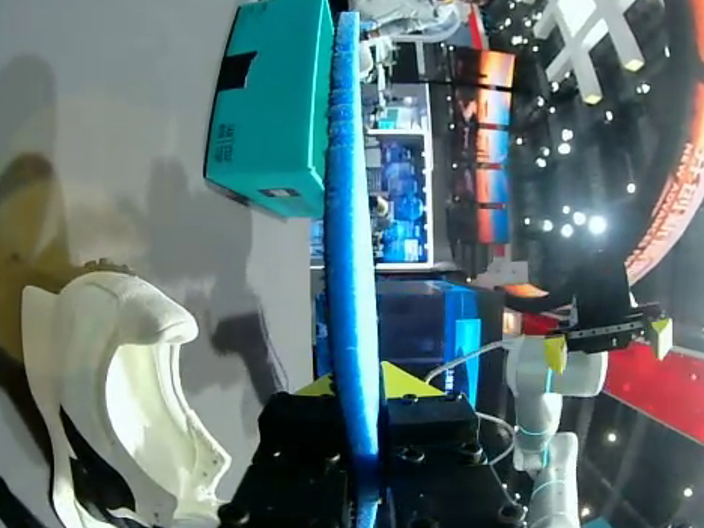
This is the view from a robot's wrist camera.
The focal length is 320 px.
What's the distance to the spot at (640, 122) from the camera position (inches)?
~101.3 inches
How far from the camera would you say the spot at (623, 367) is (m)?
~2.655 meters
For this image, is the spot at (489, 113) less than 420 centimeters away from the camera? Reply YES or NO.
NO
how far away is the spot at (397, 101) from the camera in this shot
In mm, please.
~5528 millimeters
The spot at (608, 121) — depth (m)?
~3.178 meters
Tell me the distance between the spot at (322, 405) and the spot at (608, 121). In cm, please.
~528.2 centimeters
